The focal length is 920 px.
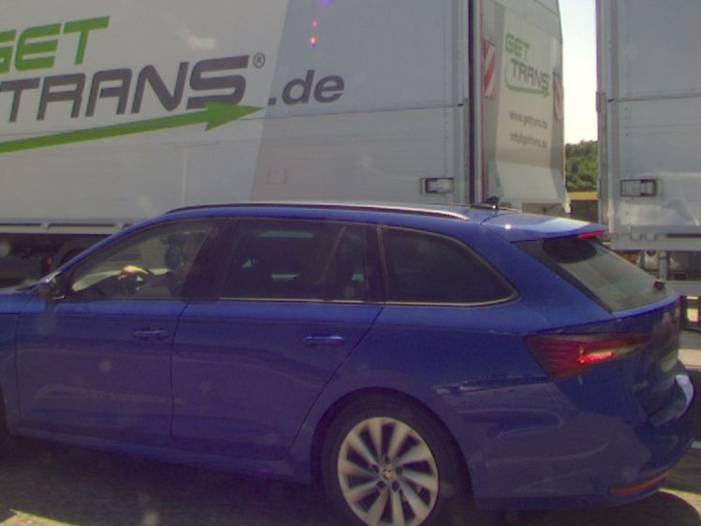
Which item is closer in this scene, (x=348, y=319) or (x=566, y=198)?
(x=348, y=319)

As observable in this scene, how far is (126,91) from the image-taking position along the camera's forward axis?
872 centimetres

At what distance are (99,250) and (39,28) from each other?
17.3 ft

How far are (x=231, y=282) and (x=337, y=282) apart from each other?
62cm

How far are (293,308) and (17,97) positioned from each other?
6279 mm

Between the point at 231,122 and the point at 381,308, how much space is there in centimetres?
456

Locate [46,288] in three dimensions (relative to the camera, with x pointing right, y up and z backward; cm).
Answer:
(-179, -14, -532)

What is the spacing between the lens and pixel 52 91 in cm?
919

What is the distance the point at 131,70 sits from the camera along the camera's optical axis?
28.5 ft

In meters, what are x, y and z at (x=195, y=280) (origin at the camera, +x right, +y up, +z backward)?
(-0.83, -0.09, -4.86)

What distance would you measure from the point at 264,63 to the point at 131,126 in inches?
60.7

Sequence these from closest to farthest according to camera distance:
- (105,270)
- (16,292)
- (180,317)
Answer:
(180,317) < (105,270) < (16,292)

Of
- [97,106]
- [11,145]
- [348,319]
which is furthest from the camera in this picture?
[11,145]

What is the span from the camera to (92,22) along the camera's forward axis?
29.2 feet

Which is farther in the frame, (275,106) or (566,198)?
(566,198)

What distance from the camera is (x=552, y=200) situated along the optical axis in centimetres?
853

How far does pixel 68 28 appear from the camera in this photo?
8.98 metres

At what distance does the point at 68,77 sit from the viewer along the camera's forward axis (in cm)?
906

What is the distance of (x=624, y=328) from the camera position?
375 cm

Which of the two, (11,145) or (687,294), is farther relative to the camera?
(11,145)

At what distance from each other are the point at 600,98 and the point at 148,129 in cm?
421

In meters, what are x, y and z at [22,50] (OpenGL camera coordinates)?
(-3.43, 2.14, -9.28)

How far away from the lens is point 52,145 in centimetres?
925
